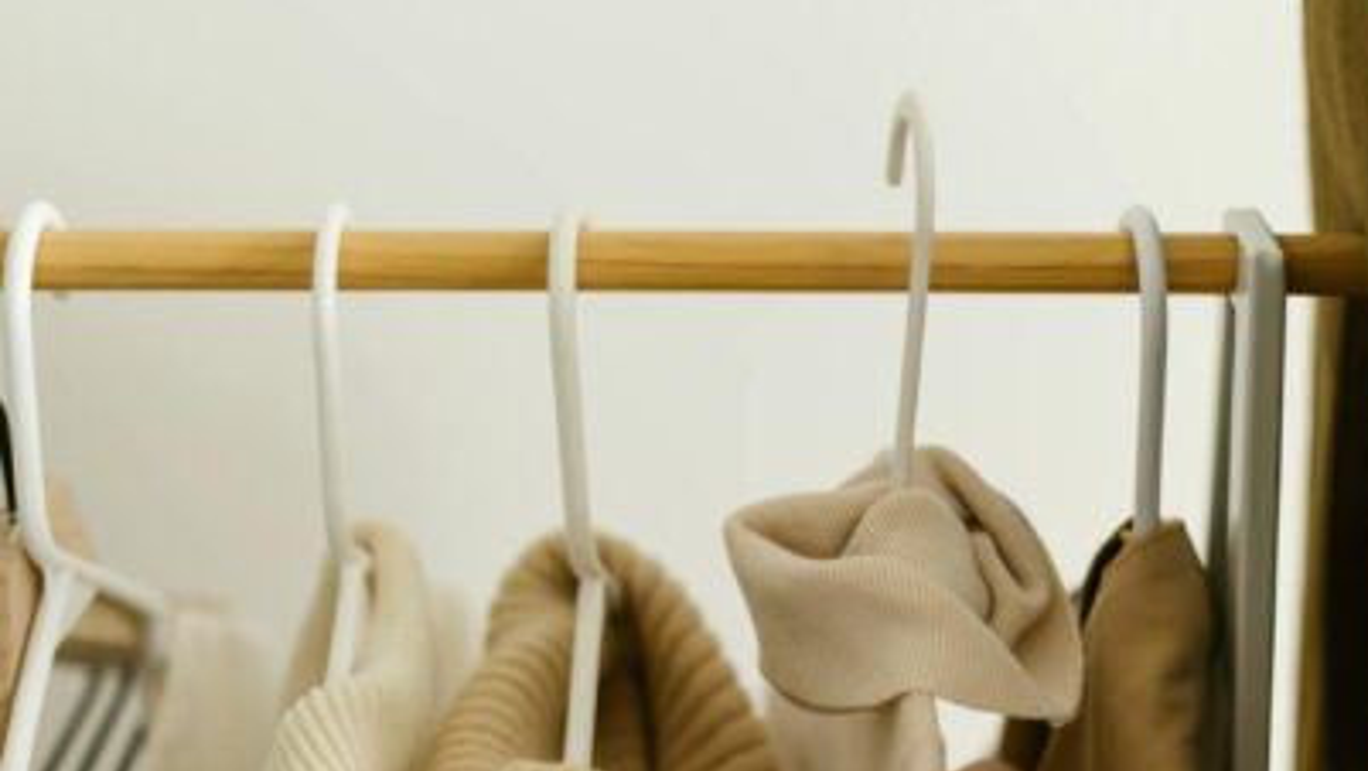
Operator: What's your best estimate of how long the hanger hook seen at (919, 264) is?
[A] 4.2 inches
[B] 6.4 inches
[C] 9.8 inches
Robot: [A] 4.2 inches
Operator: Quick one: depth of the hanger hook seen at (919, 264)?
[A] 35.9 inches
[B] 20.3 inches
Robot: [A] 35.9 inches
